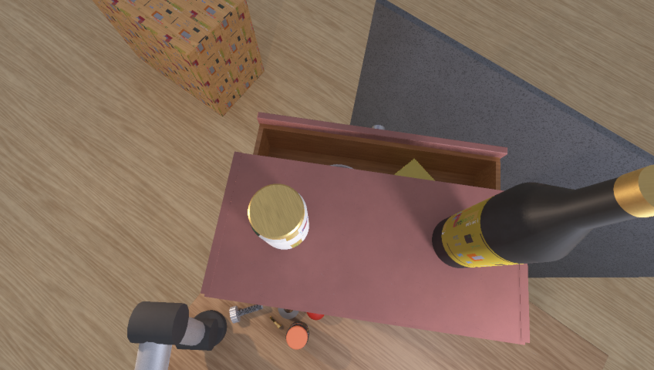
Distance, the bolt near (243, 311) to the jar near (279, 216) in centimeters?
73.5 centimetres

Check: the bottle near (540, 220) nearer than 13 centimetres to camera?
no

Please compare the bolt near (243, 311) and pixel (5, 112) and say which is nearer to the camera.
the bolt near (243, 311)

Find the distance between pixel (100, 182) and the camera. Measure in centimeters.
196.6 centimetres

